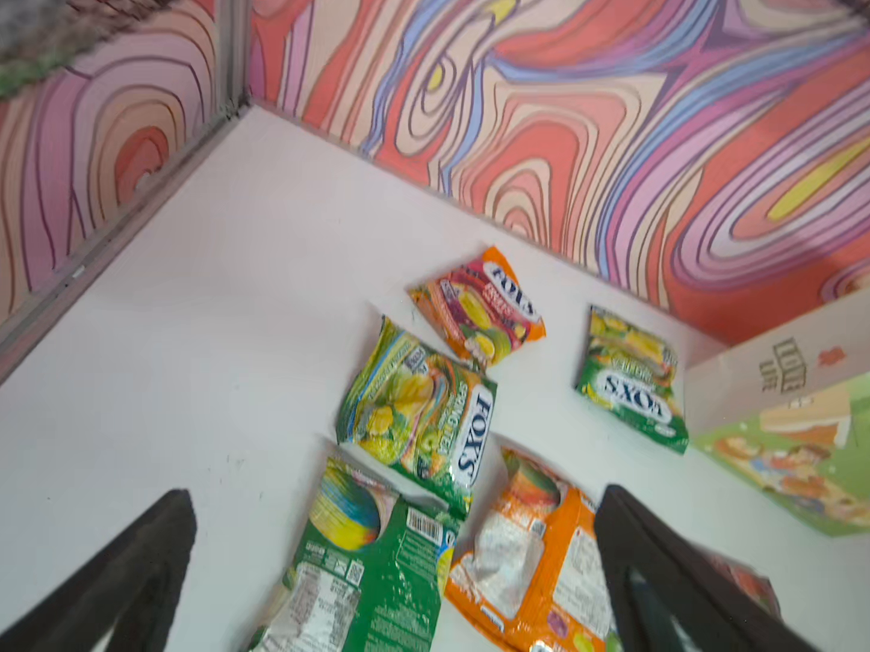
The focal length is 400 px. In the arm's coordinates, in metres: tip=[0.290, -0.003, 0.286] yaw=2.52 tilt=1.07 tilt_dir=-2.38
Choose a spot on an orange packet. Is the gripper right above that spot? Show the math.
Orange packet: at (474, 302)
Going straight down, the gripper lands at: (270, 554)
Offset right in the picture ≈ 0.201 m
Offset up in the picture ≈ 0.239 m
Picture right, in the arm's axes = (cos(yaw), sin(yaw)) = (cos(2.52), sin(2.52)) = (-0.813, 0.582)
Picture up, in the arm's axes = (-sin(yaw), cos(yaw)) = (-0.582, -0.813)
Move = offset right × picture right + offset up × picture up = 0.201 × (-0.813, 0.582) + 0.239 × (-0.582, -0.813) = (-0.303, -0.077) m
Goal = tip + move = (0.290, -0.003) + (-0.303, -0.077) = (-0.013, -0.080) m
Length of the move = √((-0.303)² + (-0.077)²) = 0.313 m
Lined up (within 0.02 m)? 0.313 ≥ 0.02, so no
